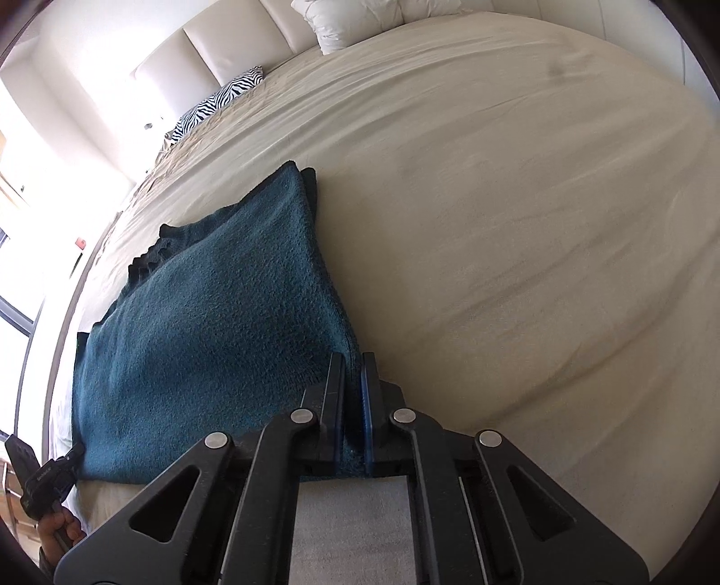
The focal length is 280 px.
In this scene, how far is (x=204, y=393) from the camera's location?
0.548ft

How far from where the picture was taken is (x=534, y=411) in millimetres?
98

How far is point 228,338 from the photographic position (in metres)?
0.17

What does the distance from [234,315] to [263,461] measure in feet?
0.46

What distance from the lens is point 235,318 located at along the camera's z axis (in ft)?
0.59

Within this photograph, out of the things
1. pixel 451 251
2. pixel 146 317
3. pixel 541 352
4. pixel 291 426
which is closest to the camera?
pixel 291 426

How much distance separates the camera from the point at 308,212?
211 mm

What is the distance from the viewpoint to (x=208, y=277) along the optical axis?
218mm

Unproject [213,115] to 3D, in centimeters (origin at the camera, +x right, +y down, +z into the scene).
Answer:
(-66.5, -83.9, 101.5)

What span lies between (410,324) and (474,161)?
0.15 metres

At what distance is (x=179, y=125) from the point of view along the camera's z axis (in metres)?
1.21

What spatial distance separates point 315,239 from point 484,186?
12.8 cm

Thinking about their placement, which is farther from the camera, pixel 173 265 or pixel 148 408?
pixel 173 265

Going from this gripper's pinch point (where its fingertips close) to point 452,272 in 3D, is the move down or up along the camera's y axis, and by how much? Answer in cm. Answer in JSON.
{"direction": "up", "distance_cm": 4.8}

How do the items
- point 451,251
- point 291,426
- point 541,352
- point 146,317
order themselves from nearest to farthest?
point 291,426
point 541,352
point 451,251
point 146,317

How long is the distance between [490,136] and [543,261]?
142 millimetres

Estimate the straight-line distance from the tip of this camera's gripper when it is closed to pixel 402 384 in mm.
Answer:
25

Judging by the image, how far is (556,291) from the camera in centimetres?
12.0

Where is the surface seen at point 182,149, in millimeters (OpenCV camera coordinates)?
(-677, -564, 849)

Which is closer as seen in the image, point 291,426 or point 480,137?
point 291,426

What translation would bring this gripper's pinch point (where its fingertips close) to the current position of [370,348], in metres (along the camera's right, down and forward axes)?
(0.008, -0.006, 0.020)

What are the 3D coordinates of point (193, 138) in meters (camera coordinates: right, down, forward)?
(-0.642, -0.615, 0.864)

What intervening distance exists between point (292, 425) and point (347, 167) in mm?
239

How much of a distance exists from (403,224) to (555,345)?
0.406 ft

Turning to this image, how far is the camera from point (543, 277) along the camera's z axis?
0.13m

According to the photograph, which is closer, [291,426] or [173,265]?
[291,426]

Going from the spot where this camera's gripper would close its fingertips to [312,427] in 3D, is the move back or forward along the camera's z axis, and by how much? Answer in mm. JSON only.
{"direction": "back", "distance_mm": 55}
